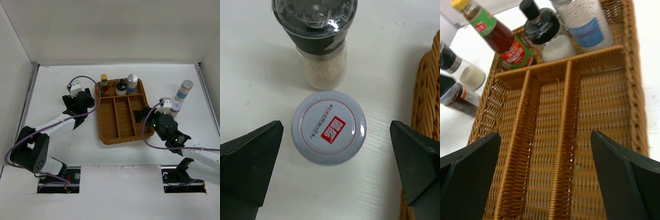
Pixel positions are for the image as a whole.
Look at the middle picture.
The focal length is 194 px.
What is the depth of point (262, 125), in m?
0.25
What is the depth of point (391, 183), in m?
0.24
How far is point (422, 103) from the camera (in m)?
0.22
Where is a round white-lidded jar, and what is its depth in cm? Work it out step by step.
Position in the image: (328, 128)
Edges: (291, 127), (366, 127)
Size in the image = 366 - 291 = 75 px
Physical size: about 6.1 cm
Depth = focal length * physical size / size in the image = 194 * 6.1 / 75 = 15.8 cm
